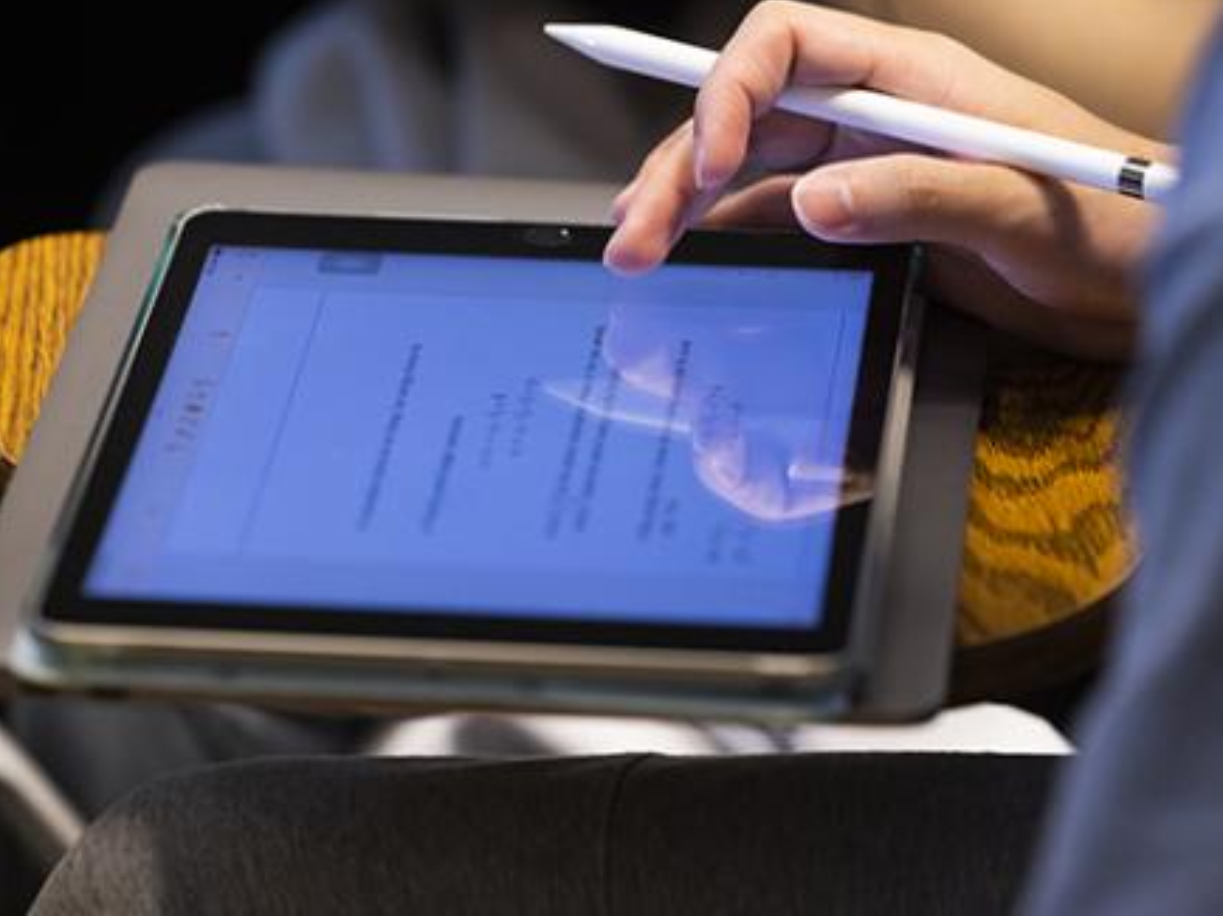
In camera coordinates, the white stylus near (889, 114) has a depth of 1.074 metres.
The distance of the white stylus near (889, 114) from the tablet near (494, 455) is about 0.151 metres.
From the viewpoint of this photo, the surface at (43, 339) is 1.102 metres away.
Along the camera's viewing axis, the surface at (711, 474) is 1.003 metres out.
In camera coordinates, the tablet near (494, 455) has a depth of 1.012 metres.
